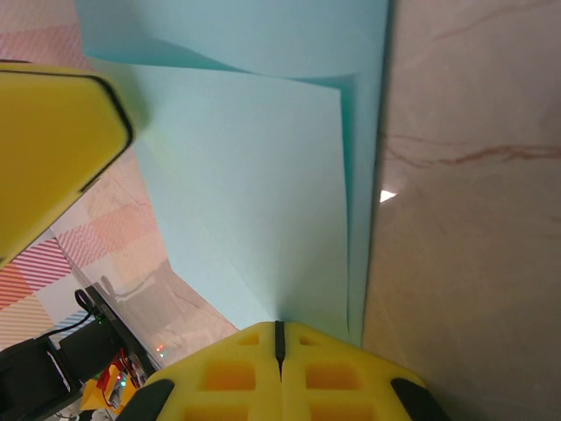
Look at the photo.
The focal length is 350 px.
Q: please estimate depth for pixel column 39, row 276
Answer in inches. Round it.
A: 26 inches
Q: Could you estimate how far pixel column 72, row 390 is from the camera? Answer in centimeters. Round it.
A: 39 centimeters
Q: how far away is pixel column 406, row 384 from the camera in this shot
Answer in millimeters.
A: 60 millimeters
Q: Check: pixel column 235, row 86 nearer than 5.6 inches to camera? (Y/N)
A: Y
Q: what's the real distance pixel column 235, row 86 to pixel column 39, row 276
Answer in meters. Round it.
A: 0.76 meters
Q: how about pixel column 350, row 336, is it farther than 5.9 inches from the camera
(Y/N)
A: N
